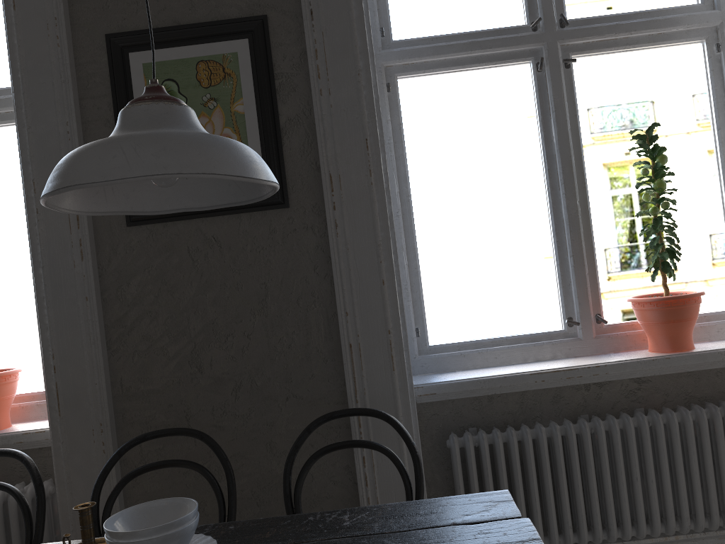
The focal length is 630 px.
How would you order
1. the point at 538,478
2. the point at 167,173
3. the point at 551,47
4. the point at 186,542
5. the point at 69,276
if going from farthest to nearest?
the point at 551,47 → the point at 538,478 → the point at 69,276 → the point at 186,542 → the point at 167,173

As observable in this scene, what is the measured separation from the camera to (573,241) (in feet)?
7.73

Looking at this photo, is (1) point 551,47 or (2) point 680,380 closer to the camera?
(2) point 680,380

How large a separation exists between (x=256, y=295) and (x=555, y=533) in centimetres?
126

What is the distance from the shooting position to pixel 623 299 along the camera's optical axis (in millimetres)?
5932

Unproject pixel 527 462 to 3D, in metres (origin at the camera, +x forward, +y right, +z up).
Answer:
(2.09, 0.46, -0.64)

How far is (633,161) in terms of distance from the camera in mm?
5947

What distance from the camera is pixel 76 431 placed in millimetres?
1965

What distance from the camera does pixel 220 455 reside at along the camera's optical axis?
1.80m

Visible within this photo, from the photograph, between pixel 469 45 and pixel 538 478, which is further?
pixel 469 45

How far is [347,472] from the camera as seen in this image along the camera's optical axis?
199 cm

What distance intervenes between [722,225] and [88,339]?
574cm

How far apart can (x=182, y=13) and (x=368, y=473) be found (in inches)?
62.0

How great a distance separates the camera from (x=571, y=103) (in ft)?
7.84

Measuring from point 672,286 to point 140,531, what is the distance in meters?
5.72

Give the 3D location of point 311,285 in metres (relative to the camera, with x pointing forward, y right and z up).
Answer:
(1.99, -0.25, -0.04)

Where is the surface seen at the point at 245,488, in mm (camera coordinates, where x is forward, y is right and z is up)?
(1986, -457, -685)

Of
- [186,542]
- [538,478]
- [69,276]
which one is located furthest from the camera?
[538,478]

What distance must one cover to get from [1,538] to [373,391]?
136 cm

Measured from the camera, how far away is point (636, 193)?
5.94m

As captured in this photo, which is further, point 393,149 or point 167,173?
point 393,149

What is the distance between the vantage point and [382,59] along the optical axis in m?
2.37

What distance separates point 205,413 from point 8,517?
83 cm
